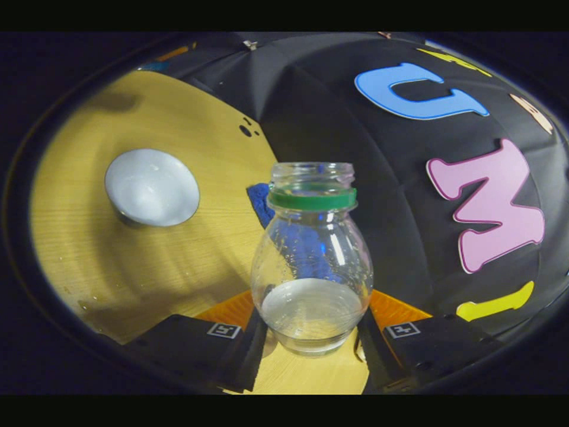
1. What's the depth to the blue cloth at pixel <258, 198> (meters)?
It's about 0.34 m away.
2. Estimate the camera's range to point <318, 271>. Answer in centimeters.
Close to 8 cm.
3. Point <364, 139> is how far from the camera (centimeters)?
Its depth is about 42 cm.
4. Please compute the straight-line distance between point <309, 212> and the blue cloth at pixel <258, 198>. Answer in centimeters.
About 27 cm, straight-line.
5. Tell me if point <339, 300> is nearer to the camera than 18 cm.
Yes
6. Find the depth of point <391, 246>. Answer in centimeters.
The depth is 41 cm.
